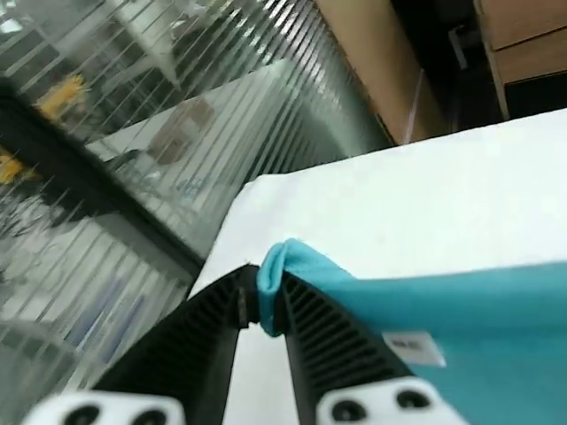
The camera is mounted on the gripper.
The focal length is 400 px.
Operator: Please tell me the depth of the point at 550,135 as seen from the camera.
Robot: 40.9 cm
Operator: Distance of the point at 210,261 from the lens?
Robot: 57.7 cm
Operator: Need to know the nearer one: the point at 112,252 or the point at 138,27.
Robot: the point at 112,252
